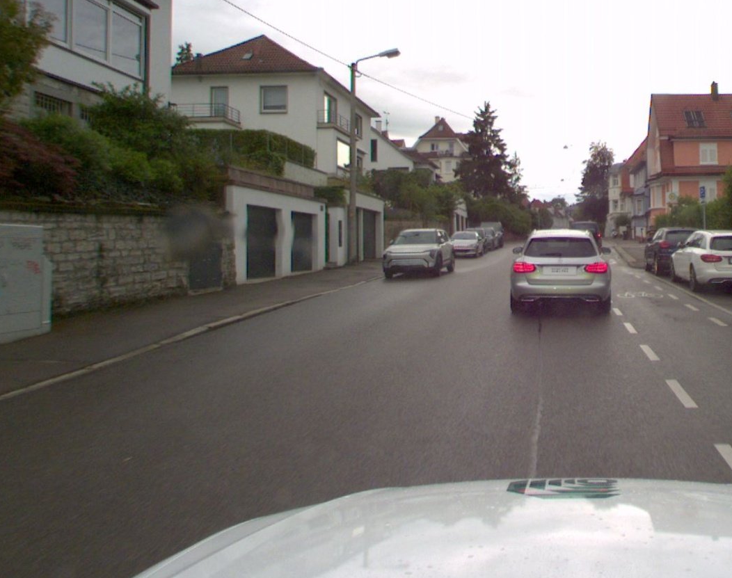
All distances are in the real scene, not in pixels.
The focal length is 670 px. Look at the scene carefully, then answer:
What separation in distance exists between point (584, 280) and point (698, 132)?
46730mm

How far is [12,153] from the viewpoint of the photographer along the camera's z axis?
39.5 feet

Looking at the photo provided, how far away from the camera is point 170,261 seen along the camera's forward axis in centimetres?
1629

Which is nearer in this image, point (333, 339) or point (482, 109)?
point (333, 339)

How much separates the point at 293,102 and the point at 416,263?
24098 mm

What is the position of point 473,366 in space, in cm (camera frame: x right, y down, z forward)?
(123, 85, 748)

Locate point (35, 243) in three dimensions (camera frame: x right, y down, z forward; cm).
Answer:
(-459, -74, 1170)

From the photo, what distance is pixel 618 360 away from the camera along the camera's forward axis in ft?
23.5

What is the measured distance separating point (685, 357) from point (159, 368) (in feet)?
20.5

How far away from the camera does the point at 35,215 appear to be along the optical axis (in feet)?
41.6

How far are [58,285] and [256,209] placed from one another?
863cm

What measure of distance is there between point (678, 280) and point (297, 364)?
1230cm

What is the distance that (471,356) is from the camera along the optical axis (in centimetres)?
806

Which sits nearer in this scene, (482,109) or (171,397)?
(171,397)

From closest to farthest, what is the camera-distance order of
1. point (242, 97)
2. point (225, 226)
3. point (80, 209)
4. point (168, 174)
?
point (80, 209) < point (168, 174) < point (225, 226) < point (242, 97)

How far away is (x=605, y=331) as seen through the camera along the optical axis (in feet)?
30.3

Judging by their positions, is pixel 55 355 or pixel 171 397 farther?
pixel 55 355

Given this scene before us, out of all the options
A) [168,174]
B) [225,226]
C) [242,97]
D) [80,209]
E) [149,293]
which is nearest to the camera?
[80,209]

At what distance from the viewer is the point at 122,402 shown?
24.8ft

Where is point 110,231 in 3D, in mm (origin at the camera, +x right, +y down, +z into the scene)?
(-4478, -1143, 14413)

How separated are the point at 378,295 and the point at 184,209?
4779 millimetres

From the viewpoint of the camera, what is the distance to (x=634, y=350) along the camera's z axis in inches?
300

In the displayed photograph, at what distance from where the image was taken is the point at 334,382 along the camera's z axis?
742cm
